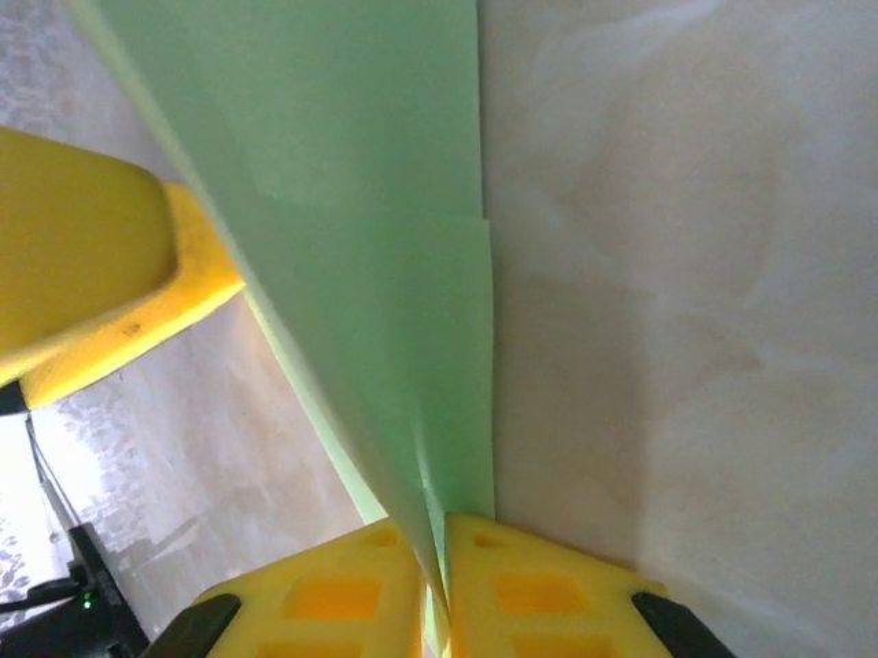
In the wrist camera view, aligning the jaws with the green sheet at (318, 122) takes a move of 2 centimeters to the left and 7 centimeters up.
The depth at the green sheet at (318, 122) is 8 centimeters.
